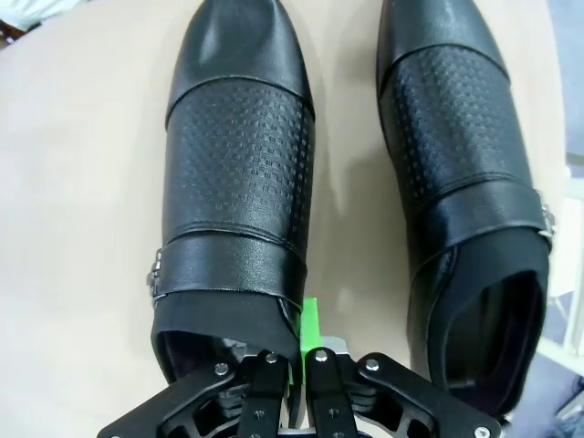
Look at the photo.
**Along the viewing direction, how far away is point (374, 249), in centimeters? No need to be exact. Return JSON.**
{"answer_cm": 21}

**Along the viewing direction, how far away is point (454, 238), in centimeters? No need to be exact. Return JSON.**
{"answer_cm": 12}

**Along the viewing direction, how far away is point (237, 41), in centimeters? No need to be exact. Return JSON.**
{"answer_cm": 15}

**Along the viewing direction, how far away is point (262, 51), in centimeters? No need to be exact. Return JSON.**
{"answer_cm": 15}

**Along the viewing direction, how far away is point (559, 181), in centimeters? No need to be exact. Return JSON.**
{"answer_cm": 19}

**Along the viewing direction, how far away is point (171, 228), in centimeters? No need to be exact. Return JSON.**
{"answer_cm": 13}

